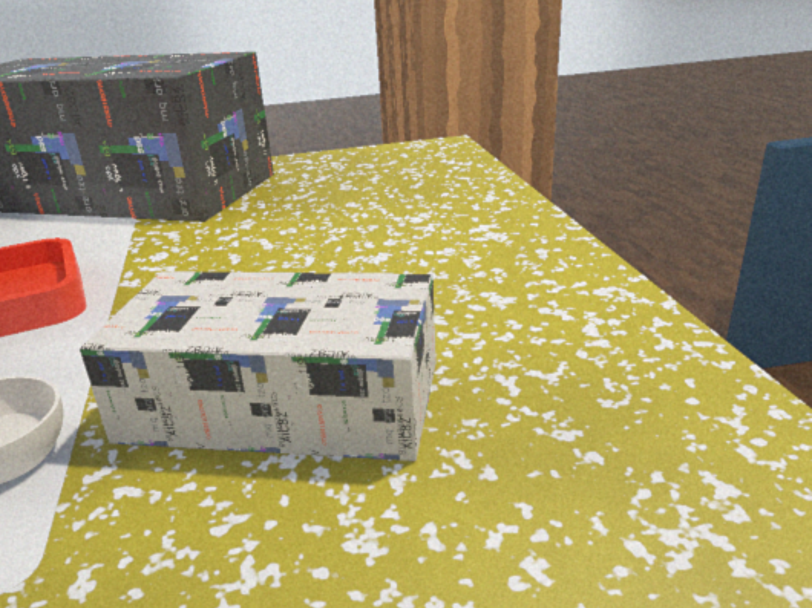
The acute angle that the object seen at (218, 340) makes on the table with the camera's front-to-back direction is 81 degrees.
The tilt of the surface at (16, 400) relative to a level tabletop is 70 degrees.
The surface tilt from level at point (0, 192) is 90 degrees.
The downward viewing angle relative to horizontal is 26 degrees.
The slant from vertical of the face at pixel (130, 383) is 0 degrees.
